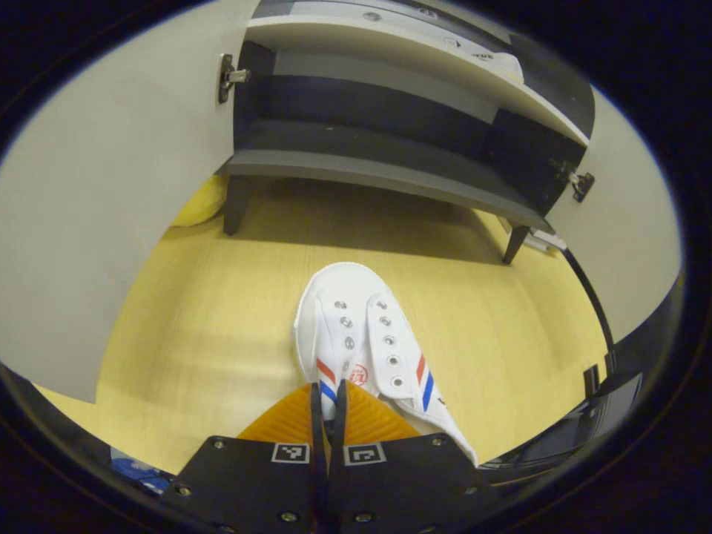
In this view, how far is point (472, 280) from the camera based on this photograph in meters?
0.325

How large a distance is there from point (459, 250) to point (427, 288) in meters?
0.127

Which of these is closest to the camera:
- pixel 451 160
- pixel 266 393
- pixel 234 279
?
pixel 266 393

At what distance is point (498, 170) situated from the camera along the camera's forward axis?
16.21 inches

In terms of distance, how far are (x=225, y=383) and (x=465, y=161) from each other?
0.528 meters

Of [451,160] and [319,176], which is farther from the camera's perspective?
[451,160]

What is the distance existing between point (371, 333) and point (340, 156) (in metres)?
0.210

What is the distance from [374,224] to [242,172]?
219 mm

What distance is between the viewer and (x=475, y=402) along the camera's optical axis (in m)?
0.198

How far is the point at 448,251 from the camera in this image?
35.8cm

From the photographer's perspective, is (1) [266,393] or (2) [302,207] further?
(2) [302,207]

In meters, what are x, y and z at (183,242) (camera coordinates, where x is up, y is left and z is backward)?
(0.039, 0.227, -0.252)

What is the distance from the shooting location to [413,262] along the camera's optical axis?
0.319m

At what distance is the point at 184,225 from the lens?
9.59 inches

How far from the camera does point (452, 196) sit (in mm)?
236

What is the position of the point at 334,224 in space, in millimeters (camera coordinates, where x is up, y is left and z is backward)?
(70, 30, -337)

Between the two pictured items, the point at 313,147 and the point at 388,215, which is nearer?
the point at 313,147

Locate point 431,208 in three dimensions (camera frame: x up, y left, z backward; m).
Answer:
(0.131, -0.151, -0.441)

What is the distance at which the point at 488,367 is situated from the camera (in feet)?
0.756

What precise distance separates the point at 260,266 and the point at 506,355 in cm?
34.0

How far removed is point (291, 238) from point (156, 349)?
0.225 meters

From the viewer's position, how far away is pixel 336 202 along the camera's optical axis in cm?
37.8

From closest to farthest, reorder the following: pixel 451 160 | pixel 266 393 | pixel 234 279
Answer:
pixel 266 393 → pixel 234 279 → pixel 451 160
